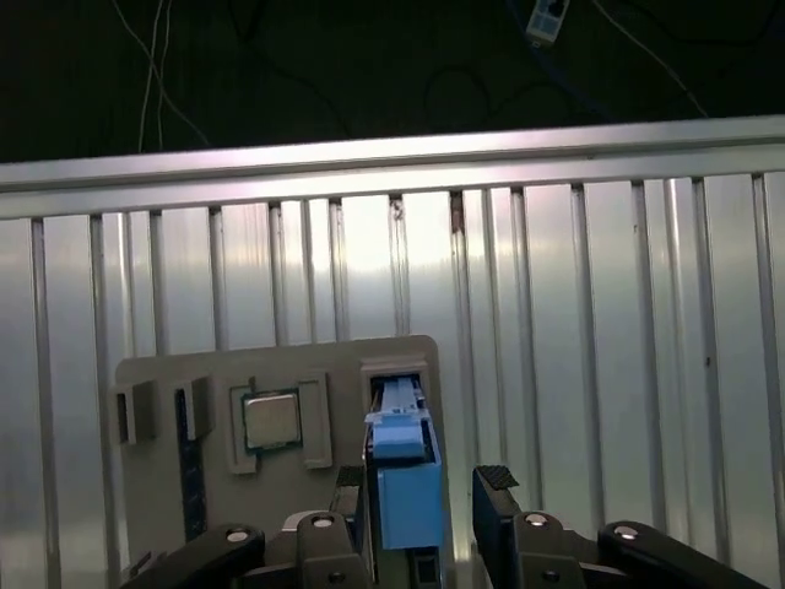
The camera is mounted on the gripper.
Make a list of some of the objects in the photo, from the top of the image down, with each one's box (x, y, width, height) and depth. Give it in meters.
gray plastic board: [109, 336, 335, 225]; 0.307 m
blue plastic connector: [367, 377, 77, 173]; 0.158 m
silver CPU chip: [243, 394, 58, 56]; 0.299 m

